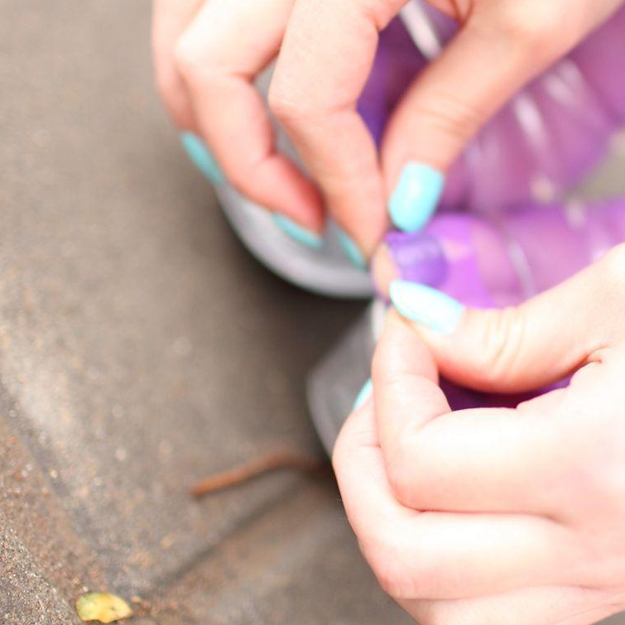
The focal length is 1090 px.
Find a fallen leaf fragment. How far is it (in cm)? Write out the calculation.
Position in the image: (256, 470)
Edge pixels: (189, 488), (316, 458)
Size in pixels = sqrt((316 - 189)**2 + (488 - 458)**2) = 130 px
Real size ~ 3.2 cm
Distance from the camera = focal length * real size / size in pixels = 1090 * 3.2 / 130 = 26.8 cm
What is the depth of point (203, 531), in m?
0.254
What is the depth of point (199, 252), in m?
0.287
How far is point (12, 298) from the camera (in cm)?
24.2
